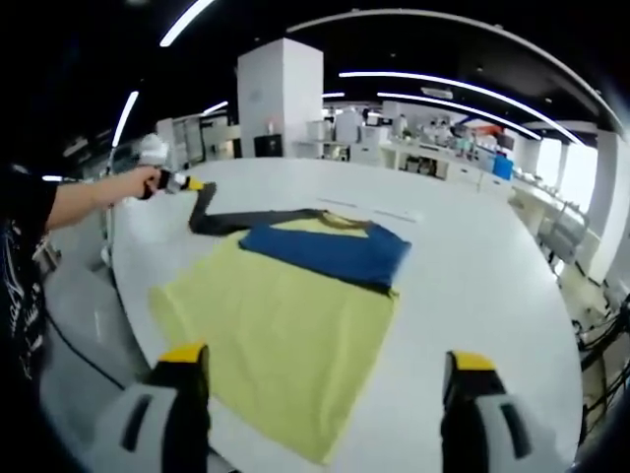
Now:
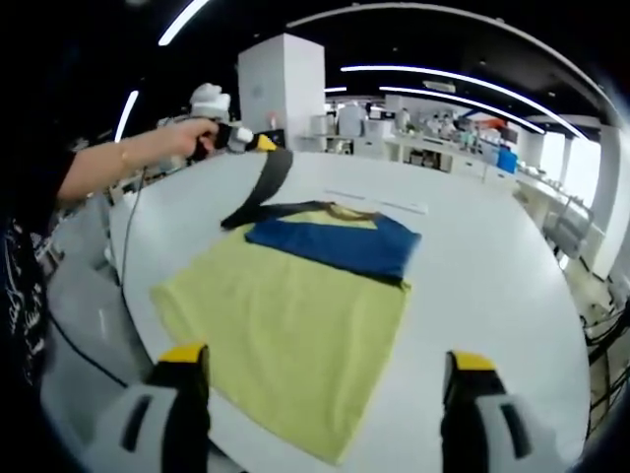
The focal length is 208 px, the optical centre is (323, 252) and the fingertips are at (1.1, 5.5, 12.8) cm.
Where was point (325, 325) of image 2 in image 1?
[313, 331]
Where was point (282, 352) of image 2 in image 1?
[271, 356]
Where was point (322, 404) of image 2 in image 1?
[309, 406]
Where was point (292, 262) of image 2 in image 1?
[284, 269]
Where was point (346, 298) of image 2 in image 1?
[335, 305]
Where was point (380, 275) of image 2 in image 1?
[369, 283]
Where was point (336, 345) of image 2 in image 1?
[323, 350]
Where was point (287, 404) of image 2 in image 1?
[276, 406]
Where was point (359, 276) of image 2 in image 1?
[348, 284]
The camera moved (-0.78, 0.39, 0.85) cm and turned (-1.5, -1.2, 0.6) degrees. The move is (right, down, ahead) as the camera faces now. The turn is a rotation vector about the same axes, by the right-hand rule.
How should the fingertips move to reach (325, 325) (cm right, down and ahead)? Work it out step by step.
In image 1: (313, 331)
Lens distortion: small
With the camera's turn undone = (313, 331) rotated by (1.5, 1.2, -0.6) degrees = (318, 325)
Disparity in x = 318 - 325 = -7 px, too small to triangulate
Estimated depth ~ 22.2 cm
Right of the camera ~ 0.2 cm
Down from the camera ~ 8.2 cm
Offset = (right, down, depth) - fingertips = (0.2, 8.2, 22.2) - (1.1, 5.5, 12.8) = (-0.9, 2.7, 9.4) cm
If I closed now, would that point be between the fingertips? no
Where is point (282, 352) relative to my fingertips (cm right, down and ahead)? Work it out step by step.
In image 1: (271, 356)
Lens distortion: too large to triangulate
Estimated depth ~ 20.0 cm
Right of the camera ~ -4.4 cm
Down from the camera ~ 10.6 cm
Offset = (right, down, depth) - fingertips = (-4.4, 10.6, 20.0) - (1.1, 5.5, 12.8) = (-5.5, 5.1, 7.2) cm
If I closed now, would that point be between the fingertips? no
